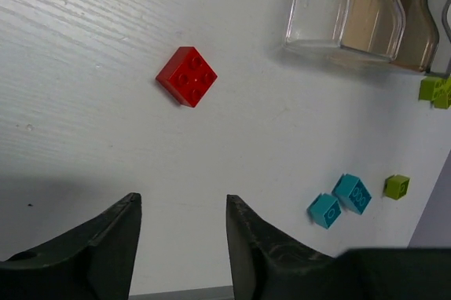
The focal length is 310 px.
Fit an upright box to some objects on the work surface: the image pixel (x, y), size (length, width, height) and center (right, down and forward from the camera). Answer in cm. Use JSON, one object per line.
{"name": "red toy brick", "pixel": [186, 76], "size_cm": [3.4, 3.2, 2.2], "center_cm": [-3.1, -5.4, 23.2]}

